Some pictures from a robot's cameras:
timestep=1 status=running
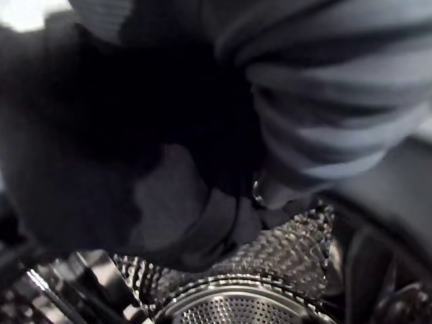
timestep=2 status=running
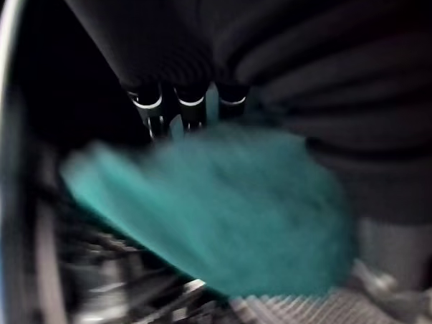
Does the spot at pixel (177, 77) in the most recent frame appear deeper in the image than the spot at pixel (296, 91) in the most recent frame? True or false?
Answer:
True.
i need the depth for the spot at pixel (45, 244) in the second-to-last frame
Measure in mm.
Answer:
Maybe 103 mm.
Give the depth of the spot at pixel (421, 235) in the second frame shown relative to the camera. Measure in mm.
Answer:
It's roughly 79 mm from the lens.
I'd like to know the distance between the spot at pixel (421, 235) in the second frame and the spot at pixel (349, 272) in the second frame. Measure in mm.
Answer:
Close to 29 mm.
